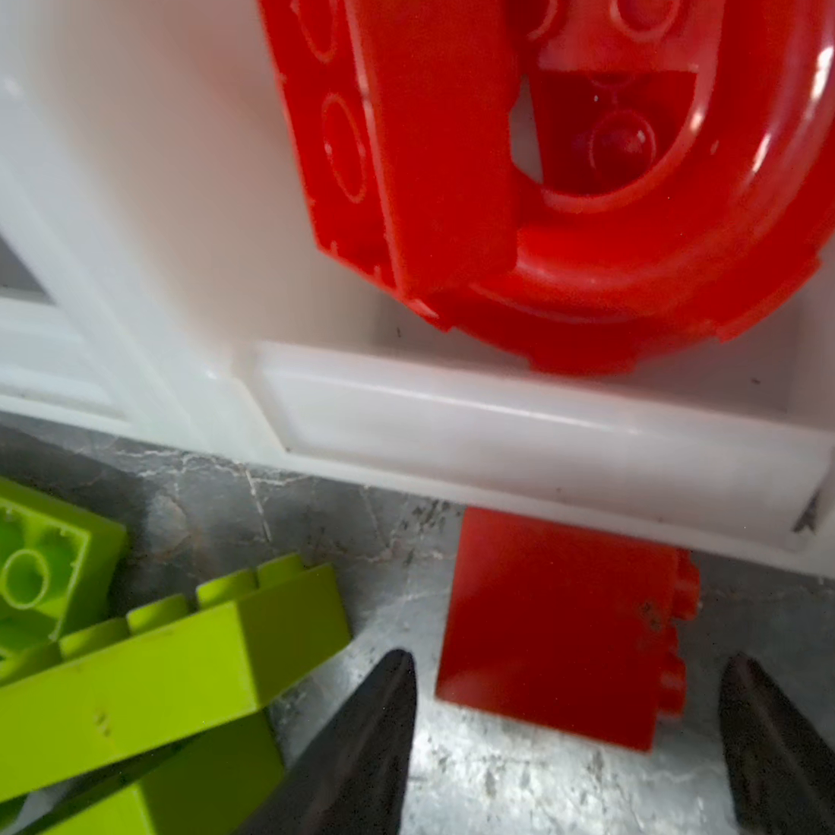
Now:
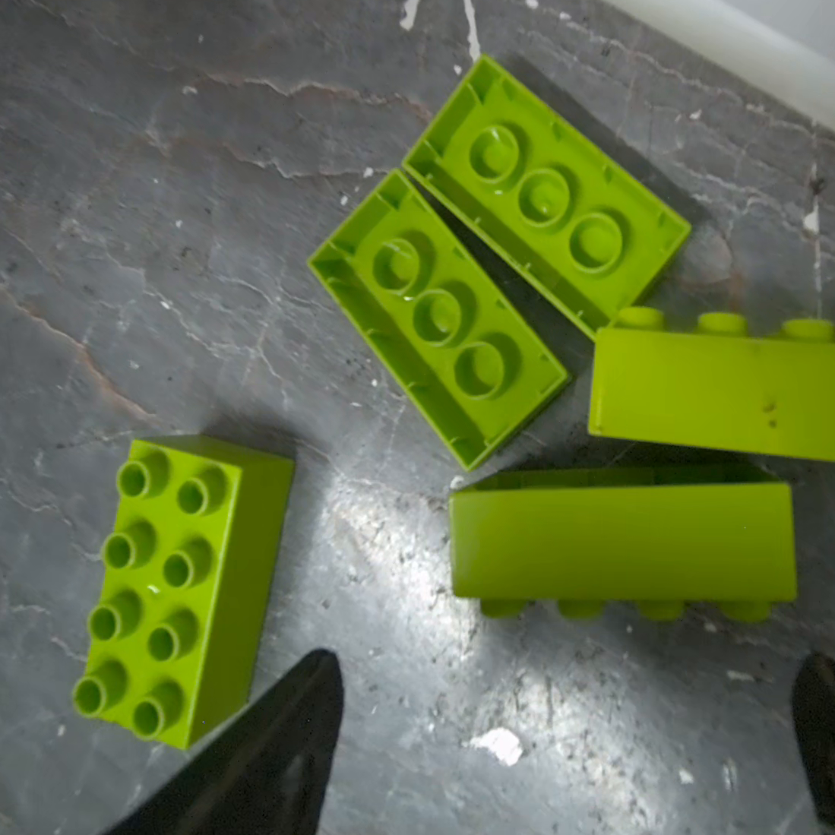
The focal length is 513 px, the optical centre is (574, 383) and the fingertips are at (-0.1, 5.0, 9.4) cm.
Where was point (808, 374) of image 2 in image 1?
[123, 673]
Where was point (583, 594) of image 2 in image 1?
out of view
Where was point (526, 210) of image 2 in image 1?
out of view
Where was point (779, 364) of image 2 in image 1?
[100, 674]
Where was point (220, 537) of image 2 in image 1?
out of view
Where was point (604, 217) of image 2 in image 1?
[29, 552]
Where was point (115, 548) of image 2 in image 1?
out of view
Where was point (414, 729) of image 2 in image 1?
out of view
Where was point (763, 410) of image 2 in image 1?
[97, 723]
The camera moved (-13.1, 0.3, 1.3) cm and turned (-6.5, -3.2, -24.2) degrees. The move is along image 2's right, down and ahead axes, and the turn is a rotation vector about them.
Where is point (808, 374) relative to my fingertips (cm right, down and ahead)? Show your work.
Same point in image 1: (123, 673)
Lens distortion: small
Corrected for the turn = (123, 673) rotated by (6.5, 3.2, 24.2) degrees = (125, 407)
Shift in x = 125 - 808 = -683 px
Pixels from centre = 125 - 574 = -449 px
Depth = (focal length × move right - pixels from centre × move ahead) / shift = (513 × (-13.1) - (-449) × 1.3) / (-683) = (-6720.3 - (-583.7)) / (-683) = -6136.6 / (-683) = 9.0 cm
Right of the camera = (x - centre x) × depth / focal length = (808 - 574) × 9.0 / 513 = 4.1 cm
Down from the camera = (y - centre y) × depth / focal length = (374 - 383) × 9.0 / 513 = -0.2 cm
From the fingertips = (right, down, depth) - fingertips = (4.1, -0.2, 9.0) - (-0.1, 5.0, 9.4) = (4.2, -5.2, -0.4) cm
Between the fingers? no
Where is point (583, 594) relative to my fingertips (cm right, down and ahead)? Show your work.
Same point in image 1: out of view, so can't triangulate
Depth by eye ≈ 9.5 cm
Right of the camera ≈ 0.2 cm
Down from the camera ≈ 3.7 cm
From the fingertips = (right, down, depth) - fingertips = (0.2, 3.7, 9.5) - (-0.1, 5.0, 9.4) = (0.3, -1.3, 0.1) cm
Between the fingers? maybe
